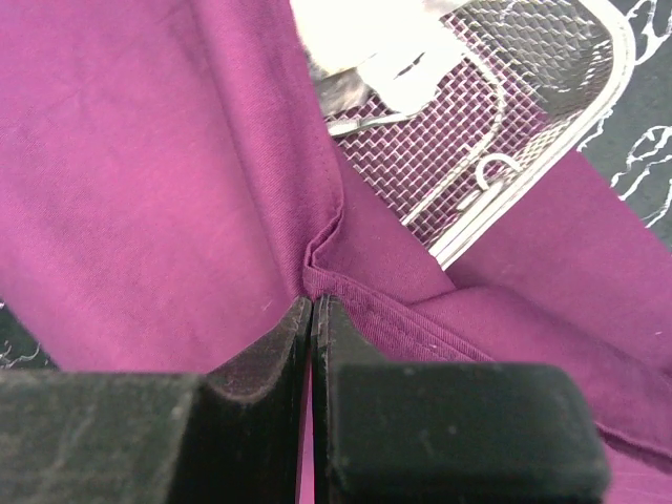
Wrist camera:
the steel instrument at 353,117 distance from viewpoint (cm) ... 22.8
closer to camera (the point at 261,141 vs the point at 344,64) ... point at 261,141
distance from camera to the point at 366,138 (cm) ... 23.5
